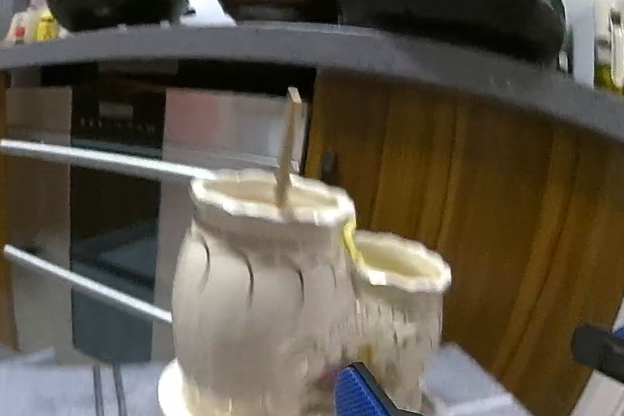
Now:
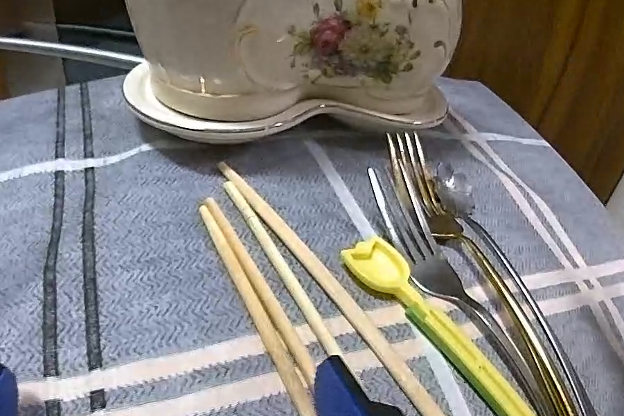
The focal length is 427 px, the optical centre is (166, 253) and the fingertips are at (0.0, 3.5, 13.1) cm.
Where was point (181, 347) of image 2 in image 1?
out of view
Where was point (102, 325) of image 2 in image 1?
out of view
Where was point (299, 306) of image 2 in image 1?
out of view
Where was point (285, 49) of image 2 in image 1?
[299, 391]
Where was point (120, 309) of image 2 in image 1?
out of view
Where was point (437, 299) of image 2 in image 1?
out of view
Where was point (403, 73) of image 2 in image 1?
[388, 395]
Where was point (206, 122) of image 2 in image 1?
out of view
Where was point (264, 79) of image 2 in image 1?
[278, 411]
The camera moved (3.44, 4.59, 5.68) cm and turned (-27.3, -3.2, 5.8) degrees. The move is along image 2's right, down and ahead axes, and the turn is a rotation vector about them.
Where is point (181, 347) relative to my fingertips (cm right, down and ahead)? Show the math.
Same point in image 1: out of view, so can't triangulate
Depth ≈ 13.4 cm
Right of the camera = (x - centre x) · depth / focal length = (181 - 166) · 13.4 / 427 = 0.5 cm
Down from the camera = (y - centre y) · depth / focal length = (347 - 253) · 13.4 / 427 = 2.9 cm
From the fingertips = (right, down, depth) - fingertips = (0.5, 2.9, 13.4) - (0.0, 3.5, 13.1) = (0.5, -0.6, 0.3) cm
Would the fingertips close on that exact spot? yes
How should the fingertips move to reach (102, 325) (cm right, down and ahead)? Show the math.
Same point in image 1: out of view, so can't triangulate
Depth ≈ 14.0 cm
Right of the camera = (x - centre x) · depth / focal length = (102 - 166) · 14.0 / 427 = -2.1 cm
Down from the camera = (y - centre y) · depth / focal length = (325 - 253) · 14.0 / 427 = 2.4 cm
From the fingertips = (right, down, depth) - fingertips = (-2.1, 2.4, 14.0) - (0.0, 3.5, 13.1) = (-2.1, -1.1, 0.9) cm
Would the fingertips close on that exact spot? maybe
